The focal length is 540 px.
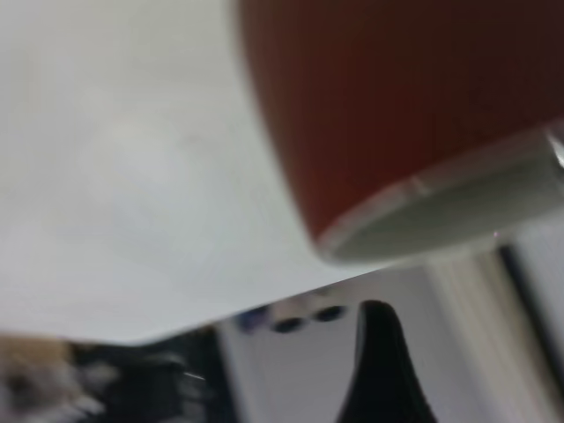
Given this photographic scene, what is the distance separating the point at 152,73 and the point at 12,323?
32.5 centimetres

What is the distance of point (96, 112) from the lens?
224mm

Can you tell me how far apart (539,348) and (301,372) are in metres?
0.634

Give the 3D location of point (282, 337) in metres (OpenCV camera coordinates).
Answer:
(-0.015, 0.332, 1.499)

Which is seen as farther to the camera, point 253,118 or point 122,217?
point 122,217

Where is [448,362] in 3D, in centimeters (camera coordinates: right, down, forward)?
(42.2, 38.3, 143.6)

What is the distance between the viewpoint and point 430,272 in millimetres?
1259

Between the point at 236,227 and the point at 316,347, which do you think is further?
the point at 316,347

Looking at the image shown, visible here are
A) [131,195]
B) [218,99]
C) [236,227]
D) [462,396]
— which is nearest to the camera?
[218,99]

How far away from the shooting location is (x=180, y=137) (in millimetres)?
255

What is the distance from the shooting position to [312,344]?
4.890 ft

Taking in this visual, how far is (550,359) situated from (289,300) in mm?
672

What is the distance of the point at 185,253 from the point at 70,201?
0.380 ft

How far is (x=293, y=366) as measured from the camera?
1.483 m

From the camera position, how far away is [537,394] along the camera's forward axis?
3.468 feet

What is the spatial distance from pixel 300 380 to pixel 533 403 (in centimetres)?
61.3

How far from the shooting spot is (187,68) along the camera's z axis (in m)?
0.211

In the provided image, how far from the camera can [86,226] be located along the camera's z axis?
0.318m

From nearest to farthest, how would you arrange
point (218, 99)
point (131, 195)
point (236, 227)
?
point (218, 99) < point (131, 195) < point (236, 227)

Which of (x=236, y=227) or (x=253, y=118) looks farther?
(x=236, y=227)

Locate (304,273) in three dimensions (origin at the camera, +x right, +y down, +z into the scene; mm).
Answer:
(16, 55, 526)

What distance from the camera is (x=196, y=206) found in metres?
0.324

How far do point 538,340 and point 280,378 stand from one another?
2.239 ft
